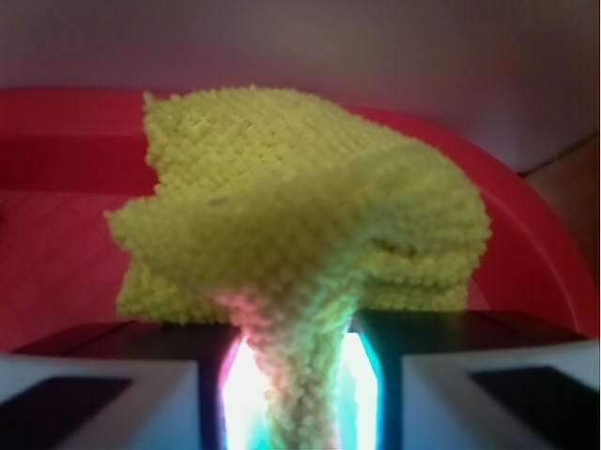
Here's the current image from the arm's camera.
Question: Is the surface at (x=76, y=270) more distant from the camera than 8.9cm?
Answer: no

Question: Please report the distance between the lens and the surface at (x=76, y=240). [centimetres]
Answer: 7.1cm

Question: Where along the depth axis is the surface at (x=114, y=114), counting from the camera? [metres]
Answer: 0.065m

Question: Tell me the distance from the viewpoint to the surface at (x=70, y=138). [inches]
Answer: 2.5in

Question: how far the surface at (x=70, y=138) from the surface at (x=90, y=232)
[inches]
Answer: 0.9in

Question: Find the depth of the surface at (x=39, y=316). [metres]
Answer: 0.066m

